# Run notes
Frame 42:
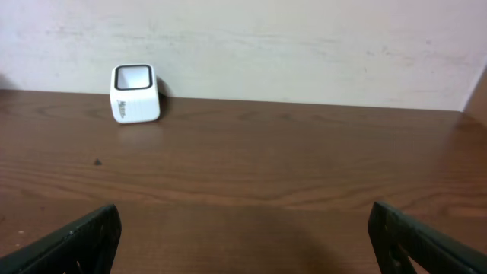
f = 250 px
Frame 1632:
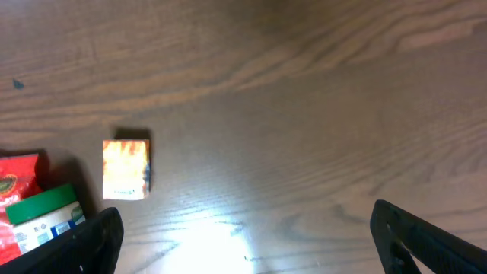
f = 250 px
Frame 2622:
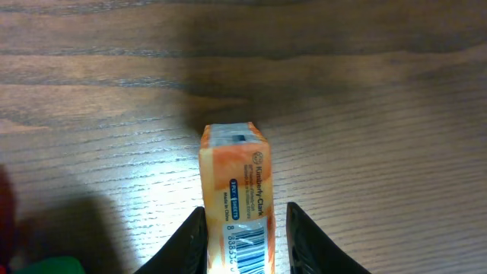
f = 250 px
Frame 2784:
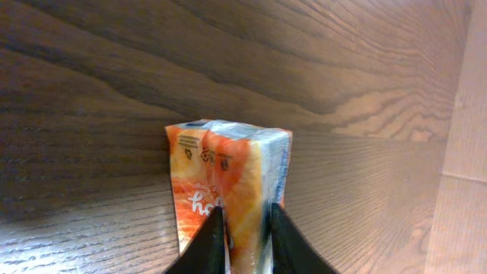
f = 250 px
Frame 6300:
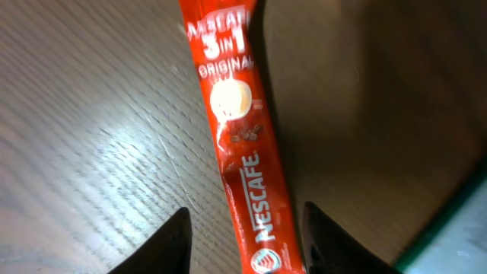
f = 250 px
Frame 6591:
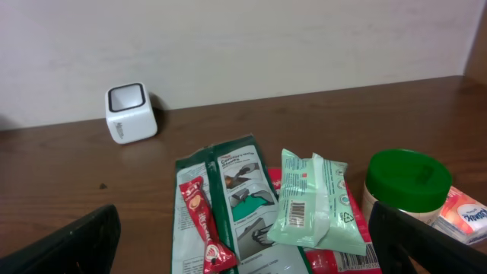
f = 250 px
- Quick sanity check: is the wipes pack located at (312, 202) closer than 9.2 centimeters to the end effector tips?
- No
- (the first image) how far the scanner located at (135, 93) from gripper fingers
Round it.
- 43 centimeters
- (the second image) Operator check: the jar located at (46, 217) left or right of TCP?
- Left
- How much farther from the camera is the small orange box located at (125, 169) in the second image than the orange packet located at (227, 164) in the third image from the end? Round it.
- 22 centimeters
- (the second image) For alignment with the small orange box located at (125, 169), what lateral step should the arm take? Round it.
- Left 14 centimeters
